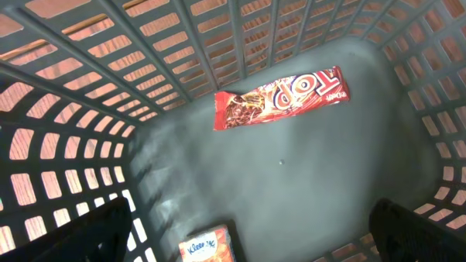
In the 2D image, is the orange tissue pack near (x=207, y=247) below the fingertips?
Yes
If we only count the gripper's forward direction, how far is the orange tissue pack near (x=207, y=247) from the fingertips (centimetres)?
11.5 cm
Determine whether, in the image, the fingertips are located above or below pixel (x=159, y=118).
Below
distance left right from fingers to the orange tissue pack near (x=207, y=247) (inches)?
Left 1.8 in
